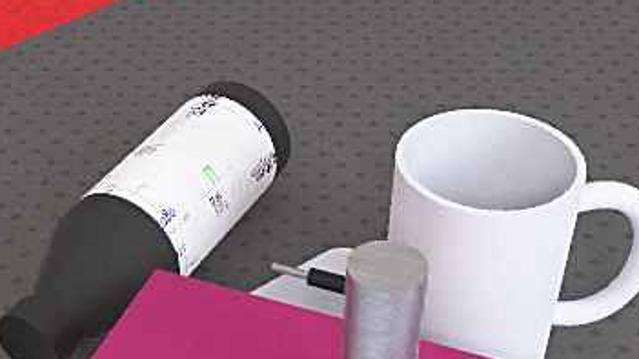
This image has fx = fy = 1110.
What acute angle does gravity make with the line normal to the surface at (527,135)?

about 90°

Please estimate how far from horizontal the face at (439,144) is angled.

about 90°

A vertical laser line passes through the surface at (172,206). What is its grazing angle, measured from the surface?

about 49°

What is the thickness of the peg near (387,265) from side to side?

about 2.3 cm

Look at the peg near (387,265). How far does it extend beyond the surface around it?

about 6.7 cm

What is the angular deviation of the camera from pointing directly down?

about 54°

